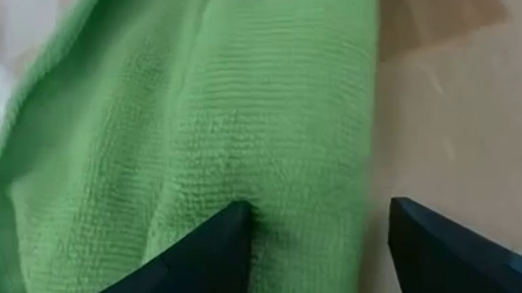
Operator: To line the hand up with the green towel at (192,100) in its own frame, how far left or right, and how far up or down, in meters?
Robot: Left: 0.032 m and up: 0.027 m
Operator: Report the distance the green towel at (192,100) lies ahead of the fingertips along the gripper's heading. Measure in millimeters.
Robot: 15 mm
